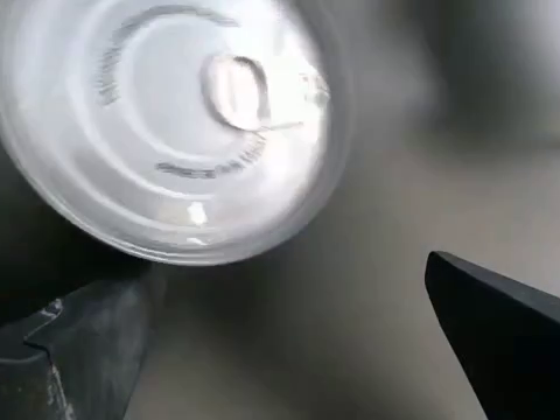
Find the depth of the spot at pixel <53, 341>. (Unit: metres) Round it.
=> 0.06
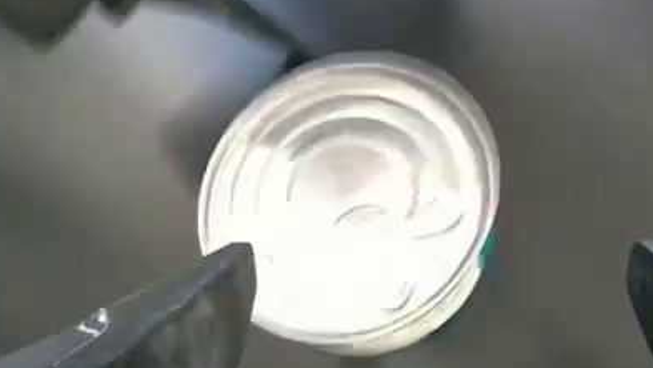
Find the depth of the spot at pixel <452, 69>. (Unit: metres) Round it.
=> 0.21
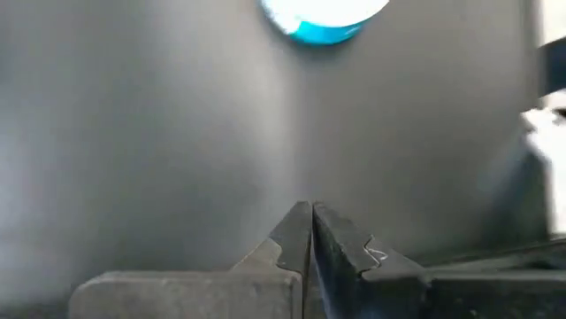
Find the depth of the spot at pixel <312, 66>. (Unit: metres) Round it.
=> 0.21
